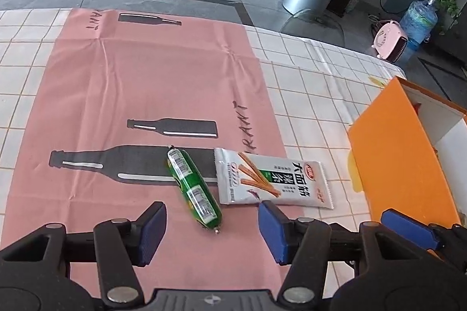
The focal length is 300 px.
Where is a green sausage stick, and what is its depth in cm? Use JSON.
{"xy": [195, 185], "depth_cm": 26.3}
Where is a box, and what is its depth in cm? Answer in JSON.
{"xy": [408, 157], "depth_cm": 28.1}
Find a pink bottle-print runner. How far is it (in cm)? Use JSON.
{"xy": [151, 77], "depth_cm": 35.9}
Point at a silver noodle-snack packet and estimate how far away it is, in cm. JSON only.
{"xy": [271, 181], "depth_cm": 30.1}
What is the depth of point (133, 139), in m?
0.300
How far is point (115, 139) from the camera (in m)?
0.294
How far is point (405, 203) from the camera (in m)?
0.272
